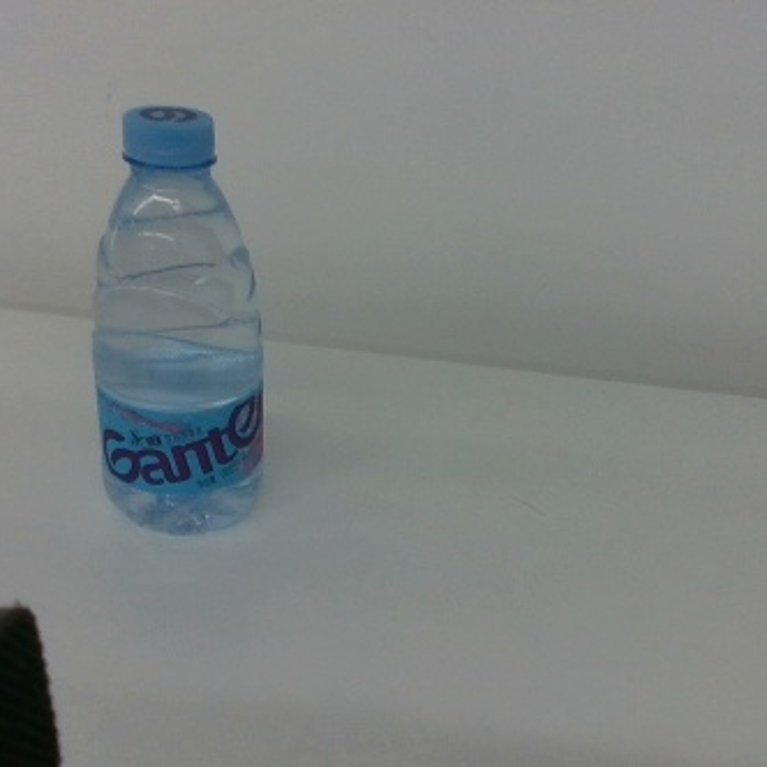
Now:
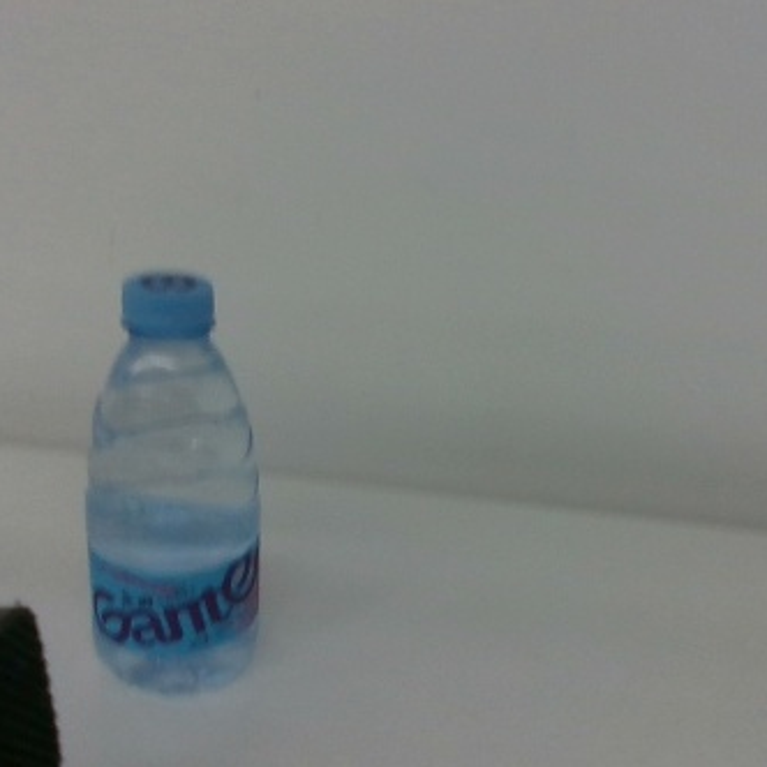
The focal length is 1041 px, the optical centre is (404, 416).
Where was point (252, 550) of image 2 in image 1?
[256, 394]
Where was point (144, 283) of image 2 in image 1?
[144, 113]
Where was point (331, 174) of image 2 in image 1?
[330, 31]
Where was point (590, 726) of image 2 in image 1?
[583, 567]
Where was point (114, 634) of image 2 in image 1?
[123, 474]
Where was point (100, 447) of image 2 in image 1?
[103, 285]
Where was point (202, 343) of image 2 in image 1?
[204, 179]
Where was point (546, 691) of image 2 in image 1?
[541, 536]
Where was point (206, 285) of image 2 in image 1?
[206, 117]
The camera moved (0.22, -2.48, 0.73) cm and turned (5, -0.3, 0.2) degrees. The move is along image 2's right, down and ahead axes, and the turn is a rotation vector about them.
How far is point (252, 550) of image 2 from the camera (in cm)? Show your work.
Same point in image 1: (256, 394)
Lens distortion: small
Corrected for the turn = (256, 394) rotated by (-5, 0.3, -0.2) degrees = (261, 485)
Disparity in y = 485 - 550 = -65 px
Pixels from centre = 485 - 416 = 69 px
Depth = (focal length × move down - pixels from centre × move ahead) / disparity = (1041 × (-2.48) - 69 × 0.73) / (-65) = (-2581.68 - 50.37) / (-65) = -2632.05 / (-65) = 40.5 cm
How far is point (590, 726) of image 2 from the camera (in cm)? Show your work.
Same point in image 1: (583, 567)
Lens distortion: small
Corrected for the turn = (583, 567) rotated by (-5, 0.3, -0.2) degrees = (592, 661)
Disparity in y = 661 - 726 = -65 px
Pixels from centre = 661 - 416 = 245 px
Depth = (focal length × move down - pixels from centre × move ahead) / disparity = (1041 × (-2.48) - 245 × 0.73) / (-65) = (-2581.68 - 178.85) / (-65) = -2760.53 / (-65) = 42.5 cm
